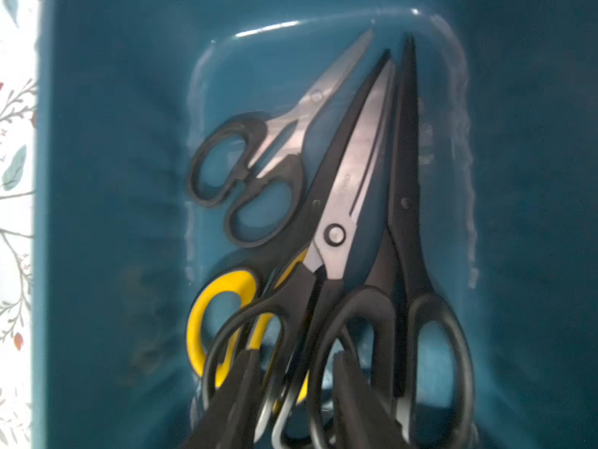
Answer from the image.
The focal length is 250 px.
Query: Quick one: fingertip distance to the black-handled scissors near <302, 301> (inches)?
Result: 1.2 inches
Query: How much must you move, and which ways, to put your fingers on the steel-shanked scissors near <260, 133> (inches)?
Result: Left by 0.7 inches, up by 2.7 inches, forward by 2.8 inches
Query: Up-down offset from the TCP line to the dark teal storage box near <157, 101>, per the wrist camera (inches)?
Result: Up by 3.2 inches
